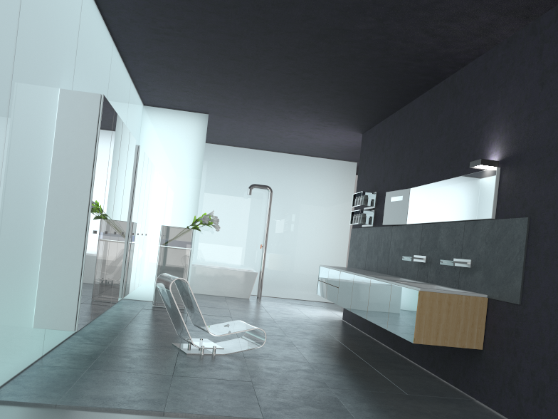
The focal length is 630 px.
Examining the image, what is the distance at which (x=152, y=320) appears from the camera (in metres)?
9.71

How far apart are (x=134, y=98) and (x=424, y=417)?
7.72m

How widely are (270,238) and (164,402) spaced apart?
37.6ft

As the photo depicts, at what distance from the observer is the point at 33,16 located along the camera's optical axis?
491 cm

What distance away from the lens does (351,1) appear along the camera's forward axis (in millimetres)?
6238

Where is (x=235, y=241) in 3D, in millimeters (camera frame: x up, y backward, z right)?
(-823, -16331, -1131)

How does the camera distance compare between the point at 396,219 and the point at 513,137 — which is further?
the point at 396,219

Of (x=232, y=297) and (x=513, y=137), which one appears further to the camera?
(x=232, y=297)

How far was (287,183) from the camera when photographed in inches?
651

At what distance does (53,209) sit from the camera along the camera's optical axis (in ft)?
19.2

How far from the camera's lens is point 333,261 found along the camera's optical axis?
16601mm

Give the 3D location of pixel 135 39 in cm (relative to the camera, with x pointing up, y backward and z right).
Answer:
(218, -827, -184)

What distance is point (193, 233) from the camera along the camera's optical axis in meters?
12.4

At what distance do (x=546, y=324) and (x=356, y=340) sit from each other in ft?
15.8

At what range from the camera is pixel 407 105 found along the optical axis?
394 inches

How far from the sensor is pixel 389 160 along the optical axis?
10635 millimetres

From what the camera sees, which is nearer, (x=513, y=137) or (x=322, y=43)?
(x=513, y=137)

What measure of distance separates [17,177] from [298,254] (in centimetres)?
1195

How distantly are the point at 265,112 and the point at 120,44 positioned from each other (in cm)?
382

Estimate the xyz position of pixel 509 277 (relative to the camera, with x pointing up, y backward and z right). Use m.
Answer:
(-0.64, -5.92, 2.19)

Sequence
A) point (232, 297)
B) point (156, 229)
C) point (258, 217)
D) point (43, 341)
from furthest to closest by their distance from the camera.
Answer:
1. point (258, 217)
2. point (232, 297)
3. point (156, 229)
4. point (43, 341)

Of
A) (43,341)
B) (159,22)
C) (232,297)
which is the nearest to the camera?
(43,341)

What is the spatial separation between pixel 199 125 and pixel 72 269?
703 centimetres
